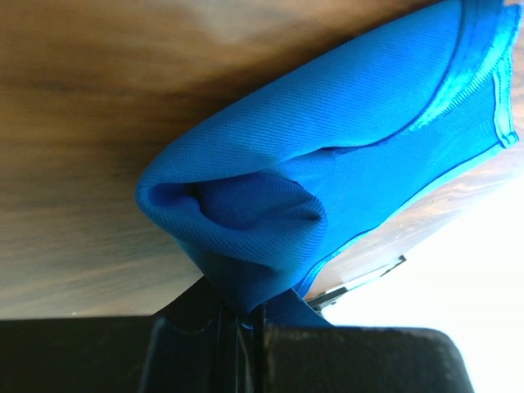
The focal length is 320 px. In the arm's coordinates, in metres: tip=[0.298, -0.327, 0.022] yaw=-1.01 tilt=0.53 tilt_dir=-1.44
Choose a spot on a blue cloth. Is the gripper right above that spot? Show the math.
Blue cloth: at (295, 171)
Going straight down, the gripper lands at: (241, 236)
Error right in the picture ≈ 0.016 m
Error up in the picture ≈ 0.058 m
Picture right, in the arm's axes = (cos(yaw), sin(yaw)) = (cos(-1.01), sin(-1.01)) = (0.532, -0.847)
Picture up, in the arm's axes = (-sin(yaw), cos(yaw)) = (0.847, 0.532)
Move = error right × picture right + error up × picture up = 0.016 × (0.532, -0.847) + 0.058 × (0.847, 0.532) = (0.058, 0.017) m
New position = tip + move = (0.298, -0.327) + (0.058, 0.017) = (0.356, -0.310) m
Length of the move = √(0.058² + 0.017²) = 0.060 m
Lined up (within 0.02 m)? 0.060 ≥ 0.02, so no
